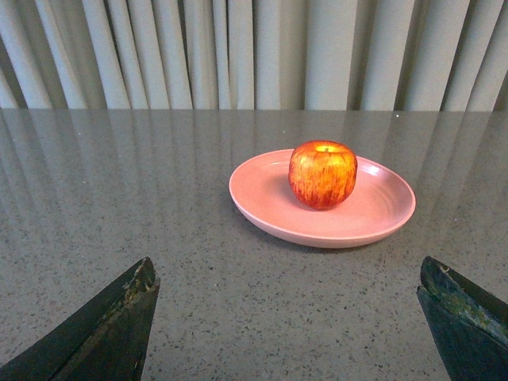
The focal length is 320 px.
- Assuming x increases rightward, does the plate at (379,205) have a larger x-coordinate than the image's centre pixel?
- yes
- To separate the round red-and-yellow apple from the gripper, is it good advice to move the round red-and-yellow apple toward the camera image's right?
- yes
- Which of the image's two halves, left or right, should you print if you want the part of the plate at (379,205) in the print?
- right
